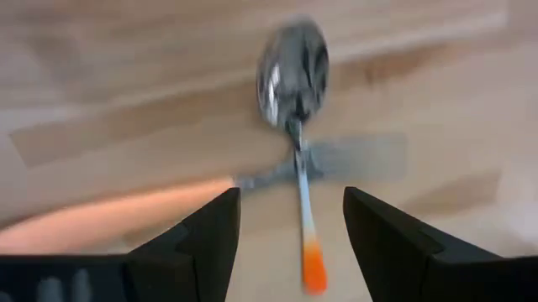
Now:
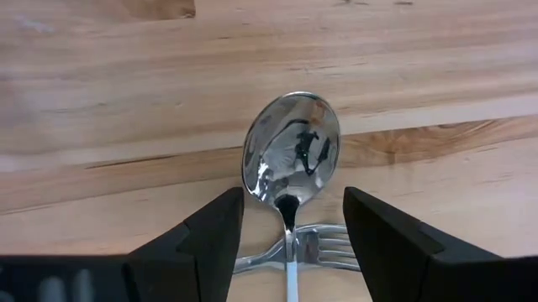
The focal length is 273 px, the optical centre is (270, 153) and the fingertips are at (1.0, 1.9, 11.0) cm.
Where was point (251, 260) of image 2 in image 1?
[267, 179]
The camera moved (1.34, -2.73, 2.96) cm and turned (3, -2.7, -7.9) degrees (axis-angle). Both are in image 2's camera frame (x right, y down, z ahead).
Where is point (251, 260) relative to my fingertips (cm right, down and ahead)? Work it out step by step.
Same point in image 1: (267, 179)
Lens distortion: small
Without the rotation = (267, 179) rotated by (-3, 2.7, 7.9) degrees = (275, 194)
Disparity in y = 194 - 260 = -66 px
Pixels from centre = 194 - 153 = 41 px
Depth = (focal length × move down - pixels from centre × move ahead) / disparity = (273 × (-2.73) - 41 × 2.96) / (-66) = (-745.29 - 121.36) / (-66) = -866.65 / (-66) = 13.1 cm
Right of the camera = (x - centre x) × depth / focal length = (251 - 270) × 13.1 / 273 = -0.9 cm
Down from the camera = (y - centre y) × depth / focal length = (260 - 153) × 13.1 / 273 = 5.1 cm
Offset = (right, down, depth) - fingertips = (-0.9, 5.1, 13.1) - (1.0, 1.9, 11.0) = (-1.9, 3.2, 2.1) cm
Would closing now pinch that exact spot? no
